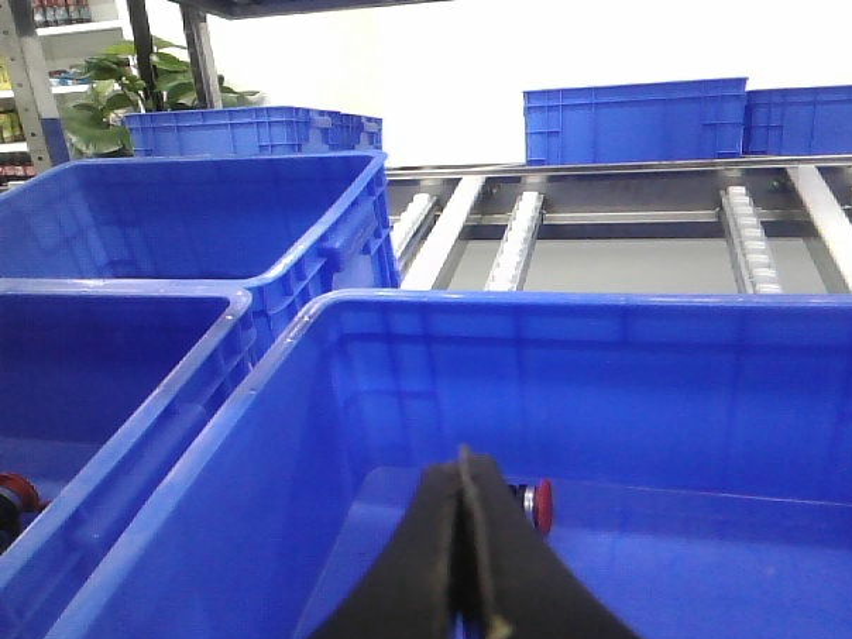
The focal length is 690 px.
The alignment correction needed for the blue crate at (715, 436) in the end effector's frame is 17.8 centimetres to the right and 16.9 centimetres down.
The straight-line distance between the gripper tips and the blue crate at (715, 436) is 40.6 centimetres.
